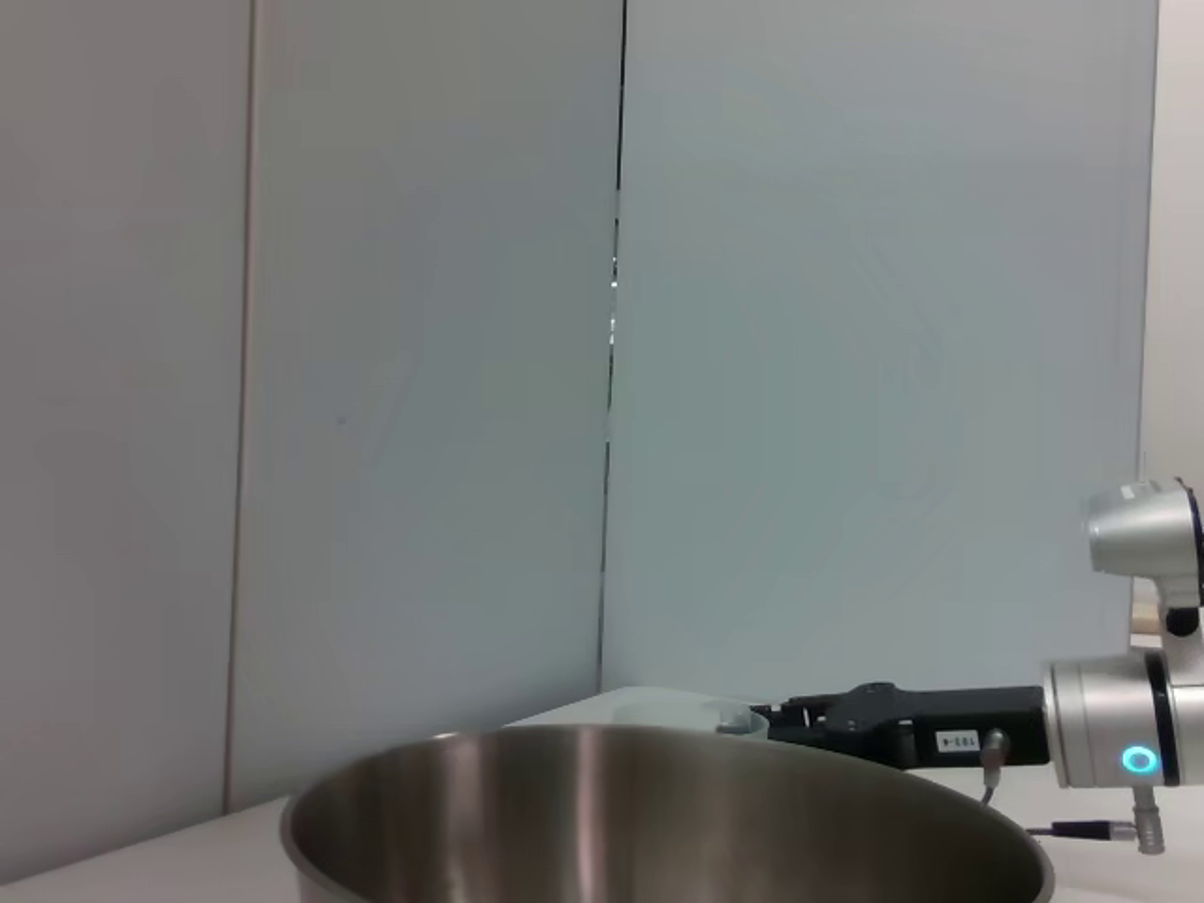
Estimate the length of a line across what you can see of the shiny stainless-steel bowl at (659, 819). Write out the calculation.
Actual size ≈ 22.0 cm
Edges: (283, 813), (999, 813)
Size in the image = 999 − 283 = 716 px
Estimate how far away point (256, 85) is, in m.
0.595
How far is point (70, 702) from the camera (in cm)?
52.4
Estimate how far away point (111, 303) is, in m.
0.529
